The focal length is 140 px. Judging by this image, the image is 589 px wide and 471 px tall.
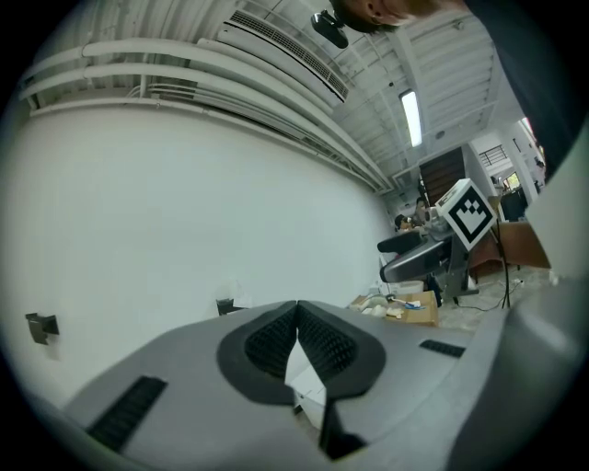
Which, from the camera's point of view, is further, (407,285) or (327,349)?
(407,285)

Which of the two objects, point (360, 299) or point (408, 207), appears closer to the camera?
point (360, 299)

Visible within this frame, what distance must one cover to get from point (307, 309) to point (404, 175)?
14.013 feet

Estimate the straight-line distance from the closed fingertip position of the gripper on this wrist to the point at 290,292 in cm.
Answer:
87.4

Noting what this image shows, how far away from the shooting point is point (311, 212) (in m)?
1.312

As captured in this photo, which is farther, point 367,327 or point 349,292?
point 349,292

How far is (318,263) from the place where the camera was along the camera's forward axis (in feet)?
3.840

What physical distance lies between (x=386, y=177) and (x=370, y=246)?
2125 millimetres

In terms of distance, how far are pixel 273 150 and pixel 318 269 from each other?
1205mm

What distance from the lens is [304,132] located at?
1.343 metres

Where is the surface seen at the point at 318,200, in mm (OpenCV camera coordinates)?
(259, -364, 1455)

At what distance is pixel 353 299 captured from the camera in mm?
1364

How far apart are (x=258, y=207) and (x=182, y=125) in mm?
874

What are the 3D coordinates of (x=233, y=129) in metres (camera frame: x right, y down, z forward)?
(-0.540, -0.921, 0.991)

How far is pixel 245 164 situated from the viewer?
97.6 centimetres

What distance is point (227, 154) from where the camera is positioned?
2.941ft

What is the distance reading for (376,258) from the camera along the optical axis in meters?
2.095

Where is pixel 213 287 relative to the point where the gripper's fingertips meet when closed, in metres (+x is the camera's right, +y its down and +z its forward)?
(-0.426, 0.222, 0.516)

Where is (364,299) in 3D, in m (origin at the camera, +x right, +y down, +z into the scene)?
(0.709, 0.666, 1.242)

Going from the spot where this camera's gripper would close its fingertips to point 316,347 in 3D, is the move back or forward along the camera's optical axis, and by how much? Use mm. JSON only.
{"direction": "back", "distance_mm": 30}

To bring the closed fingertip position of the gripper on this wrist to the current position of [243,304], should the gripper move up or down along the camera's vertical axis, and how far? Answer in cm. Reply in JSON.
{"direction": "down", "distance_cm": 28.1}

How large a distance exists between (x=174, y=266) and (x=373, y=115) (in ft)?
8.560

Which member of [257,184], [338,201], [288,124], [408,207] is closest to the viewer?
[257,184]

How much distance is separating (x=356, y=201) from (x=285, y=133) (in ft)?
5.063

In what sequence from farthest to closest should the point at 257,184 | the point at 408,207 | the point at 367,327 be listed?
the point at 408,207
the point at 257,184
the point at 367,327

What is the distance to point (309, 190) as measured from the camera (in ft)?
4.591

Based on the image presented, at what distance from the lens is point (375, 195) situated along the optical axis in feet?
10.997
